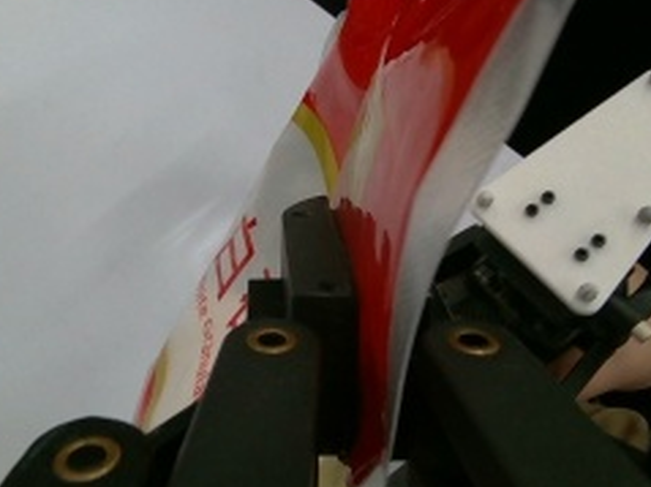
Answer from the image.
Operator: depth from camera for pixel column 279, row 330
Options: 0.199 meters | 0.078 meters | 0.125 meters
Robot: 0.078 meters
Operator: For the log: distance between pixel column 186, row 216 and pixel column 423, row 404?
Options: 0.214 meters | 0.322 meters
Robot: 0.322 meters
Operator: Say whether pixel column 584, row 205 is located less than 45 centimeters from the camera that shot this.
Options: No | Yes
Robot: Yes
